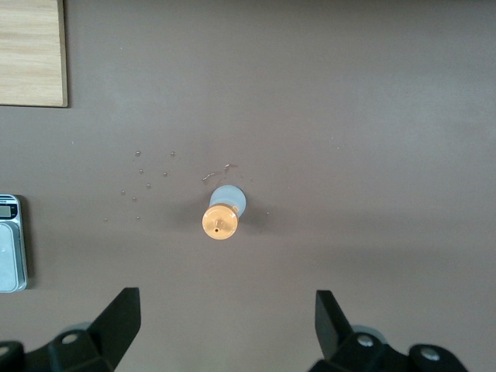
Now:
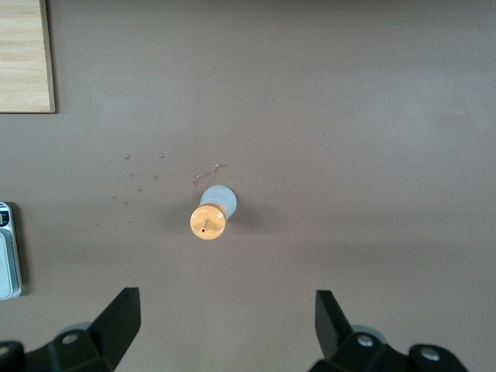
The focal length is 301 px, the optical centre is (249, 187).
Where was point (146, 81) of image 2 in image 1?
[160, 79]
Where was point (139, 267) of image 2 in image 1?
[146, 265]
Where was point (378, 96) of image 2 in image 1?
[391, 102]
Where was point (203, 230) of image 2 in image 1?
[216, 230]
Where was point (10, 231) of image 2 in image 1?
[18, 224]
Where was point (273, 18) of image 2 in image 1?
[289, 21]
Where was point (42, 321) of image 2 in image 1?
[46, 315]
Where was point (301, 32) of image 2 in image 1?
[316, 35]
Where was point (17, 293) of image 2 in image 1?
[22, 286]
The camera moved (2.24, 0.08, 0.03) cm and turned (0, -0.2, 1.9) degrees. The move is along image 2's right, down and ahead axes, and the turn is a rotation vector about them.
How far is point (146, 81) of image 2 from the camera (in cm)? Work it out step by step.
Match in image 1: (160, 79)
Lens distortion: small
Corrected for the turn = (160, 79) rotated by (0, 0.2, -1.9) degrees = (158, 82)
Disparity in x = 158 − 146 = 12 px
Pixels from centre = 158 − 249 = -91 px
Depth = (focal length × move right − pixels from centre × move ahead) / disparity = (301 × 2.24 − (-91) × 0.03) / 12 = (674.24 − (-2.73)) / 12 = 676.97 / 12 = 56.4 cm
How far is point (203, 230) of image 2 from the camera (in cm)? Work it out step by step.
Match in image 1: (216, 230)
Lens distortion: small
Corrected for the turn = (216, 230) rotated by (0, 0.2, -1.9) degrees = (219, 231)
Disparity in x = 219 − 203 = 16 px
Pixels from centre = 219 − 249 = -30 px
Depth = (focal length × move right − pixels from centre × move ahead) / disparity = (301 × 2.24 − (-30) × 0.03) / 16 = (674.24 − (-0.9)) / 16 = 675.14 / 16 = 42.2 cm
